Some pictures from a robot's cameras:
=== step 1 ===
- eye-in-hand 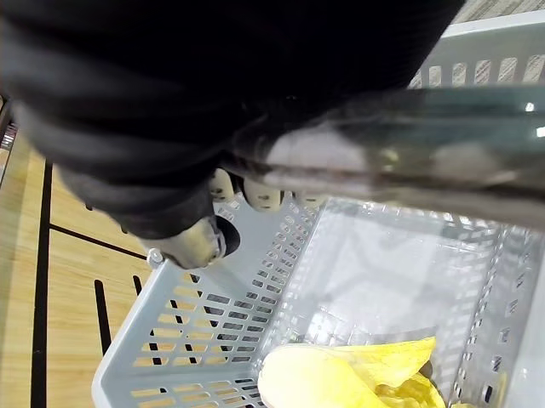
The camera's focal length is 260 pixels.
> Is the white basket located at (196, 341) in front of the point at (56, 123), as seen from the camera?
no
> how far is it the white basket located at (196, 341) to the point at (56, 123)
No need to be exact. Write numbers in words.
twenty-seven centimetres
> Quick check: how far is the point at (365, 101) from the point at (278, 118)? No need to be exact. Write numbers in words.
two centimetres
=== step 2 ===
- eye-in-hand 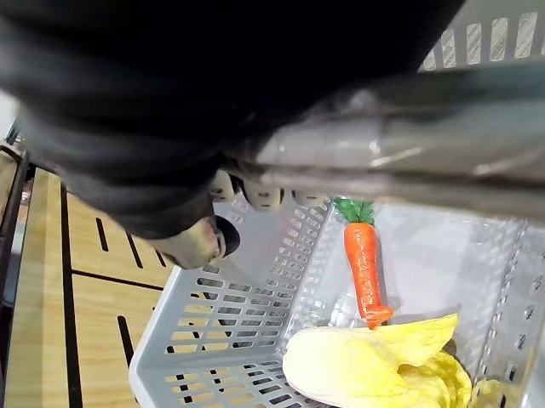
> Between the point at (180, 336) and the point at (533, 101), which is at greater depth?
the point at (180, 336)
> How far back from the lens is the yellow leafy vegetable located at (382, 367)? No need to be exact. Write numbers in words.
twenty-four centimetres
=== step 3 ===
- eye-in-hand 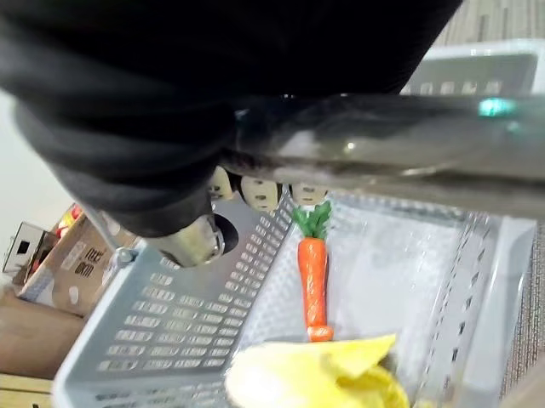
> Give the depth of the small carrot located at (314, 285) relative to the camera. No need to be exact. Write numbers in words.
thirty-three centimetres
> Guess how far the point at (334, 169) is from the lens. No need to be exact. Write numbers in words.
six centimetres
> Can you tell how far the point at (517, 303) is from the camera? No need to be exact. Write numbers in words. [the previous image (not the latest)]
nineteen centimetres
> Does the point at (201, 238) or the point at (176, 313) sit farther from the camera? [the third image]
the point at (176, 313)
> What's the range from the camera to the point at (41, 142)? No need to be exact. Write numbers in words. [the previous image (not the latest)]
five centimetres
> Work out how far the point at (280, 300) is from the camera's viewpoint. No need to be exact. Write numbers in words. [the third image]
thirty-six centimetres
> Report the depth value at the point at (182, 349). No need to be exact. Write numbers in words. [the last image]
twenty-eight centimetres
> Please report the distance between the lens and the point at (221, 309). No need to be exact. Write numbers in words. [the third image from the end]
twenty-nine centimetres
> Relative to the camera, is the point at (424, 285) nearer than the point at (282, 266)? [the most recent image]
yes
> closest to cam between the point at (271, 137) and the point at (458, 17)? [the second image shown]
the point at (271, 137)
